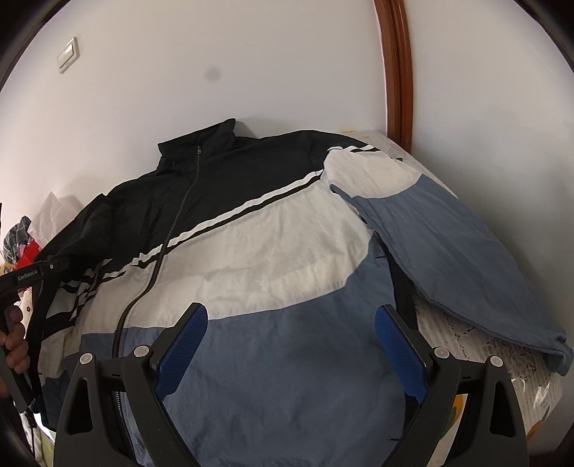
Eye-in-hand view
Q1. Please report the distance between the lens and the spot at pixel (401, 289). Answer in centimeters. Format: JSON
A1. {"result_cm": 16.7}

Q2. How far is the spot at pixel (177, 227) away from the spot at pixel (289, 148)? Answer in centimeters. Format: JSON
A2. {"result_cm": 26.1}

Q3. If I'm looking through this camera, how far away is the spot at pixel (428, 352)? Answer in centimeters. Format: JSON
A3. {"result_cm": 6.5}

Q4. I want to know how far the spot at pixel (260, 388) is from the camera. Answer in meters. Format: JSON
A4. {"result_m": 0.130}

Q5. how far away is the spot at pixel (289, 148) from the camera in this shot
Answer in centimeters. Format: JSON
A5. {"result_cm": 41.4}

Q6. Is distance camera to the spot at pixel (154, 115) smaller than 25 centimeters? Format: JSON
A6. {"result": false}

